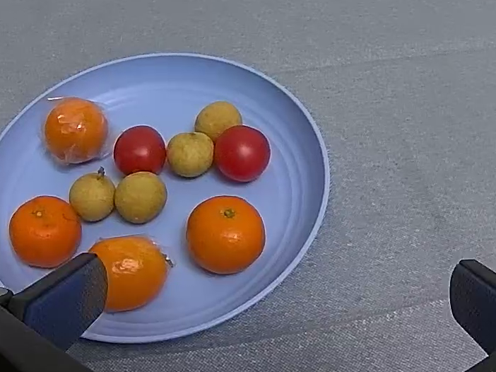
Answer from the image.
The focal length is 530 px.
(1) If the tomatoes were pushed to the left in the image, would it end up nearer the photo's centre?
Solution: no
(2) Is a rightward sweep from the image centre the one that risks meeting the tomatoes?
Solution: no
